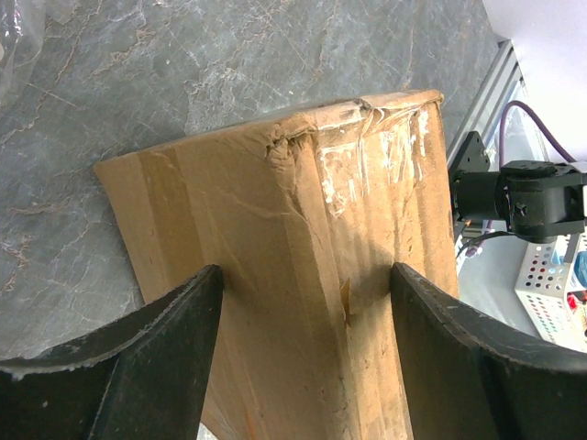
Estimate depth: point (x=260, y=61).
32.3cm.
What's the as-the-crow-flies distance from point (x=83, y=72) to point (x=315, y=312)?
21.6cm.
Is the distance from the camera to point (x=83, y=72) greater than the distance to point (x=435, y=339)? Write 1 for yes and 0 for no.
1
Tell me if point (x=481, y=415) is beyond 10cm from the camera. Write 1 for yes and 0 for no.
0
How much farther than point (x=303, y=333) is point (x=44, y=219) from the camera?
11.1cm.
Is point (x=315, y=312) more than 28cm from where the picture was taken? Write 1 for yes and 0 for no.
0
